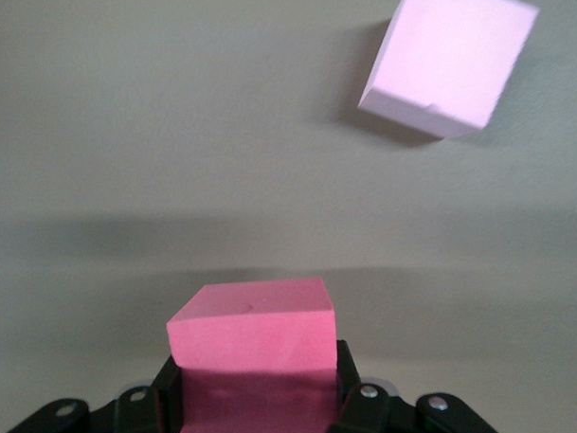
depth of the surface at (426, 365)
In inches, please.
10.4 inches
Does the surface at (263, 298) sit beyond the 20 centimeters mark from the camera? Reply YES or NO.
NO
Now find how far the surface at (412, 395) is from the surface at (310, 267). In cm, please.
12.3 centimeters
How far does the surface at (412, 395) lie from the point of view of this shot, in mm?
269 millimeters
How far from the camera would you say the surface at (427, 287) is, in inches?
10.1 inches
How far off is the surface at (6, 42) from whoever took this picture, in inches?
10.1 inches
